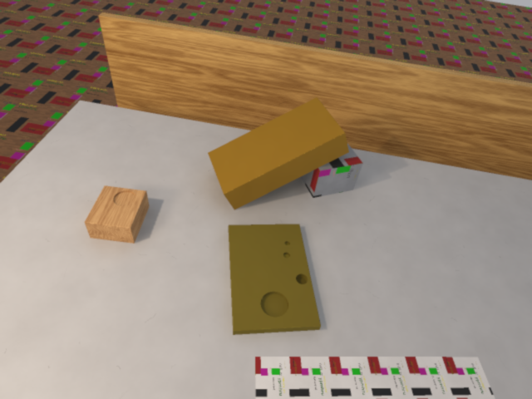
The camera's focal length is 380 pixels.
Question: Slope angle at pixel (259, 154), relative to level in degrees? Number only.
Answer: 24

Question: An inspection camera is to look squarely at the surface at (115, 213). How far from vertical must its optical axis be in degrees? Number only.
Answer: 0

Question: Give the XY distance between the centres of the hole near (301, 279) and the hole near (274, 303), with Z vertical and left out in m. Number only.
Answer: 0.058

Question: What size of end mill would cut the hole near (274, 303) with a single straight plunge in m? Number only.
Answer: 0.038

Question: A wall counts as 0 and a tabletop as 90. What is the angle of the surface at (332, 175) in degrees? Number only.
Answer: 0

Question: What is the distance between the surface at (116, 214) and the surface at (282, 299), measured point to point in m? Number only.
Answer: 0.275

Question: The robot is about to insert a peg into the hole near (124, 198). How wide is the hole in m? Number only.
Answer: 0.034

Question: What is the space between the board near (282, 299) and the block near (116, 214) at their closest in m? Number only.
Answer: 0.136

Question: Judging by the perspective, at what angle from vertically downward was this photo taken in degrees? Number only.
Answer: 44

